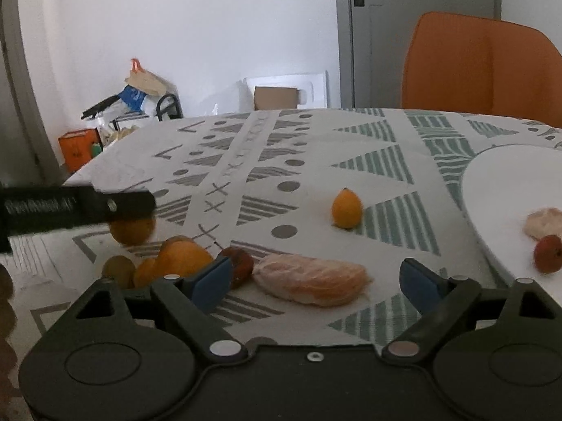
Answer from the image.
### If someone said the orange near (346, 208) is to the right of the small red fruit near (549, 258) in this photo, would they be wrong?
Yes

### If the orange near (346, 208) is tapped gently on its left side as the camera sees it, so it shifts a bit, are the small red fruit near (549, 258) and the orange near (346, 208) further apart or closer together afterwards?
Closer together

### To drop the white plate near (509, 182) out of the shot soonest, which way should the camera pan, right or left?
Left

### Suppose the orange near (346, 208) were placed in the small red fruit near (549, 258)'s spot. Would it appear smaller in the camera image than it does now?
No

